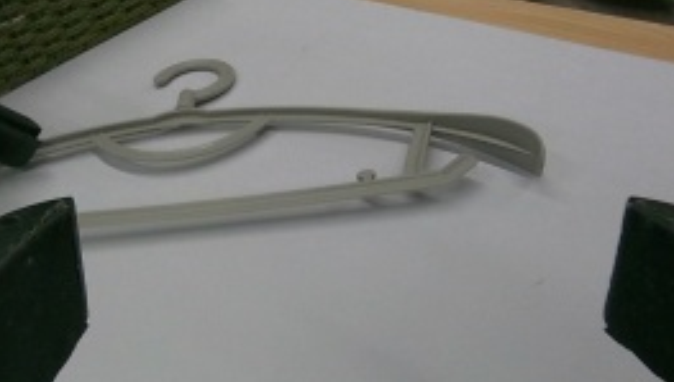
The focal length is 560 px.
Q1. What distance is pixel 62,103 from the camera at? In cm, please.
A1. It's roughly 40.9 cm from the lens.

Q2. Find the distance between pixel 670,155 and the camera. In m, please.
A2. Roughly 0.319 m.

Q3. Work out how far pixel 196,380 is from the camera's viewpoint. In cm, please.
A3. Estimated at 23.4 cm.

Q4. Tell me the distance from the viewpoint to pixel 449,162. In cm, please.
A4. The camera is 32.7 cm from pixel 449,162.

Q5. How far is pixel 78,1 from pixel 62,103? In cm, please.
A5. That's roughly 10.2 cm.

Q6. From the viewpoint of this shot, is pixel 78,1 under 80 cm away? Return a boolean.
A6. True

